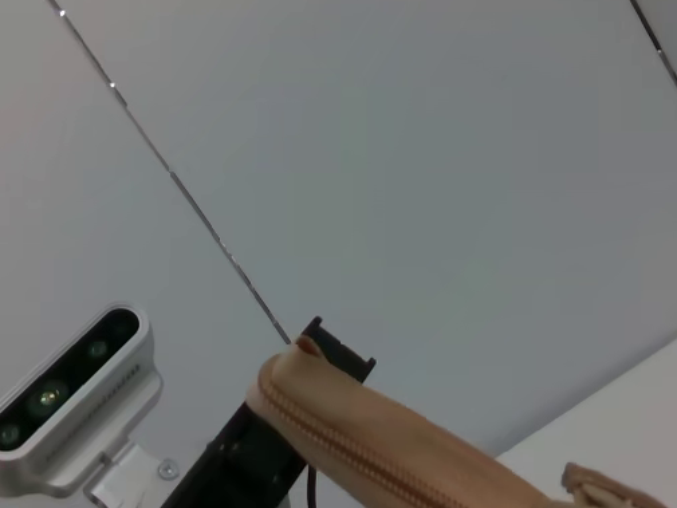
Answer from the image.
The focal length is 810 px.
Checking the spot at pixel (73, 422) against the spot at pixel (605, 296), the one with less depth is the spot at pixel (73, 422).
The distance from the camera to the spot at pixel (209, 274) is 68 centimeters.
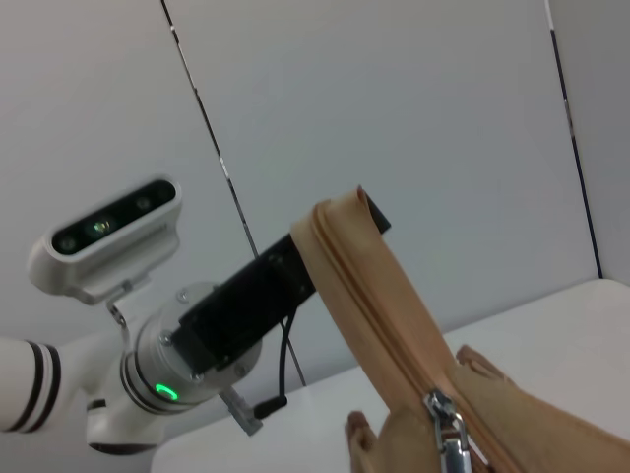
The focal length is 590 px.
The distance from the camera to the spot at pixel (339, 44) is 64 centimeters.
